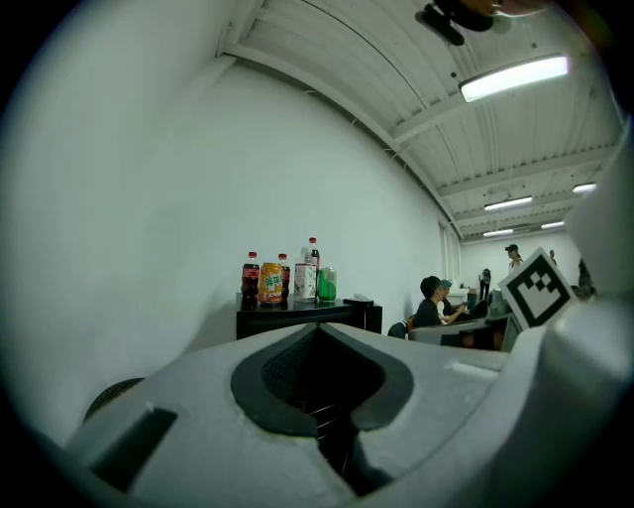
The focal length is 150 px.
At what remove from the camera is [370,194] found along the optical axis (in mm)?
1300

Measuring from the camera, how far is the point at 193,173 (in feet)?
1.76

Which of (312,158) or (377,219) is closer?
(312,158)

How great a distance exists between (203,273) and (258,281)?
29.2 cm

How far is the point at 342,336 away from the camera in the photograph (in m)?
0.09

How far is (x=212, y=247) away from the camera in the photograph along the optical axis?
0.58 meters

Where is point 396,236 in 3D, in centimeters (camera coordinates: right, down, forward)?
(85.4, -16.5, 149.9)

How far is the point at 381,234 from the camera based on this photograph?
1.33 metres

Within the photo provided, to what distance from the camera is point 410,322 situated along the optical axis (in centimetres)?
129.7

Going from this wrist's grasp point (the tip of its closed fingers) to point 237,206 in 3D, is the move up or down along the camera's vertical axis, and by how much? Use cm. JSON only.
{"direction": "up", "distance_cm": 27.2}

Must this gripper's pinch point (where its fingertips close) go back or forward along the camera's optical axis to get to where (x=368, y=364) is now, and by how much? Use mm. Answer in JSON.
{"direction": "back", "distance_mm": 49}

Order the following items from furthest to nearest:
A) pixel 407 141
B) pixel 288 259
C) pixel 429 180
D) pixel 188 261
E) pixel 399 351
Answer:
1. pixel 429 180
2. pixel 407 141
3. pixel 288 259
4. pixel 188 261
5. pixel 399 351

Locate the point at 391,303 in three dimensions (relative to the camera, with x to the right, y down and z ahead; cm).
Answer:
(72.3, 50.0, 132.9)

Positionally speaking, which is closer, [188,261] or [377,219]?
[188,261]

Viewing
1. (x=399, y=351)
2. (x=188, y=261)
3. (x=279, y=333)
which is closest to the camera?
(x=399, y=351)

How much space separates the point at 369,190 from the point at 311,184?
663mm

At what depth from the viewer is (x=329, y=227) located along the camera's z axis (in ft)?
3.17

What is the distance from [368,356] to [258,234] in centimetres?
73.0

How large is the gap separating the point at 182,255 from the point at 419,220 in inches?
104.55

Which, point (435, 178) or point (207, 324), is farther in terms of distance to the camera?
point (435, 178)

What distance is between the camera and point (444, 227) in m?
3.27

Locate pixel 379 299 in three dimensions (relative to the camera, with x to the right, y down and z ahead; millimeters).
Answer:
(544, 413, 1218)

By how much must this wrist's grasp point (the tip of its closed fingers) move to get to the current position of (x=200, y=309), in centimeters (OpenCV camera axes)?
(-50.7, 19.1, 41.1)

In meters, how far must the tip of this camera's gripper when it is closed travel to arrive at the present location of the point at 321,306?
0.30

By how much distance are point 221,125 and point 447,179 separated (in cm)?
357.8

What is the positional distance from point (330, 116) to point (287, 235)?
1282 millimetres

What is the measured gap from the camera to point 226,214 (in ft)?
2.06
